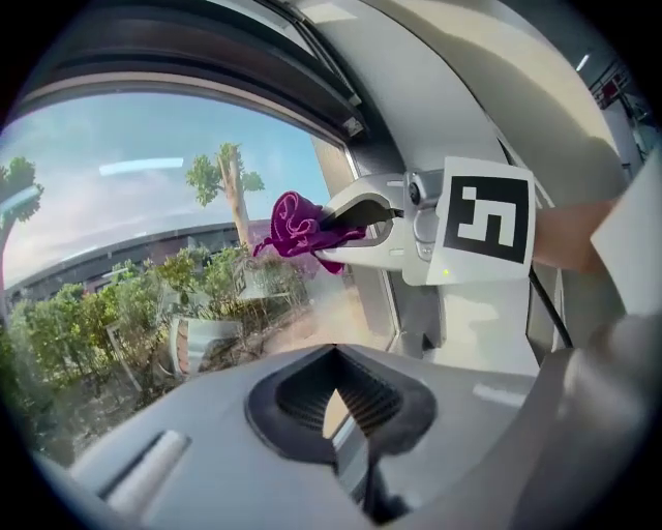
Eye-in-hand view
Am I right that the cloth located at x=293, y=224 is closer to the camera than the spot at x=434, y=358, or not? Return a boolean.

True

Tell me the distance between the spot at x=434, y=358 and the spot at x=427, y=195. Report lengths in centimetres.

Roughly 42 cm.

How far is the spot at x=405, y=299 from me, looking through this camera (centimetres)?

Roughly 40 cm.

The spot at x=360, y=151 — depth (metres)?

Roughly 0.35 m.

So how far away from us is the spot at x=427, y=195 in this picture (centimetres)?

Roughly 10 cm.

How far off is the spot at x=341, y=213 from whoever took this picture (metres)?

Roughly 0.16 m.

